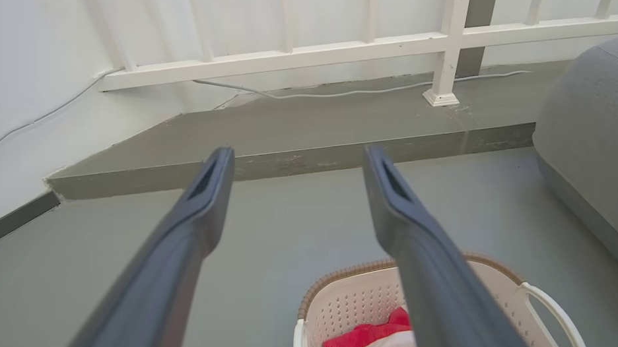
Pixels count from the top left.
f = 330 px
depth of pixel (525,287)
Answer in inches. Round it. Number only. 16
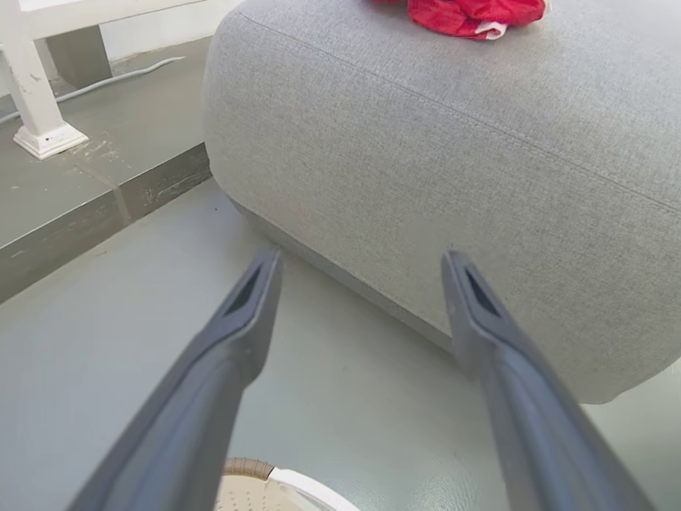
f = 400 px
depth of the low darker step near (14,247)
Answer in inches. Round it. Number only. 18
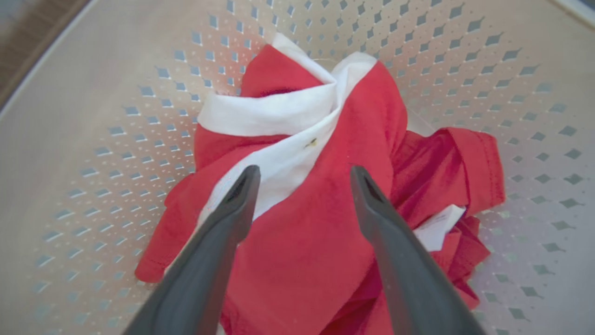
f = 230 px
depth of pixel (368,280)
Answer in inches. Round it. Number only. 5
